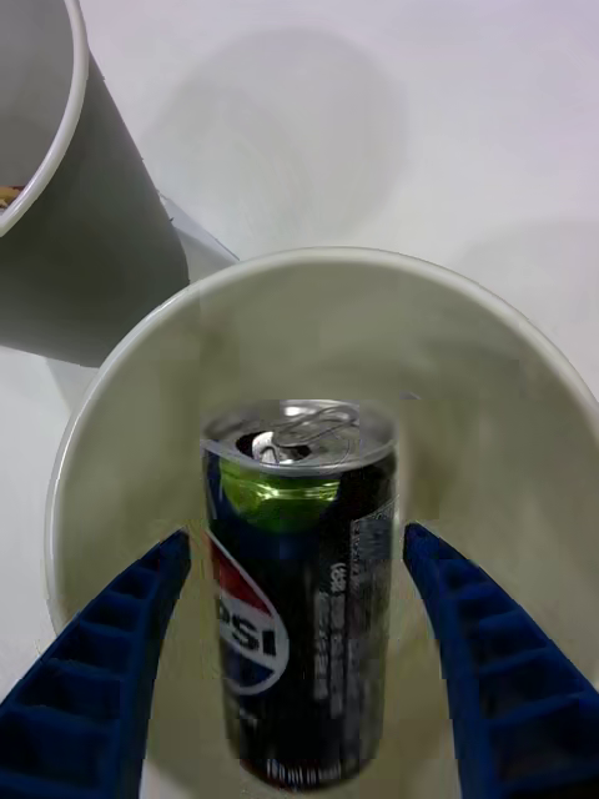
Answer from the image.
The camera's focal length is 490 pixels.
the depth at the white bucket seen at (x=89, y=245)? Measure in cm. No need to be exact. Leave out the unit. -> 27
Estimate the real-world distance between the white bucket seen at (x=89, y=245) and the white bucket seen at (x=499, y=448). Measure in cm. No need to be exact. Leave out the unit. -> 24
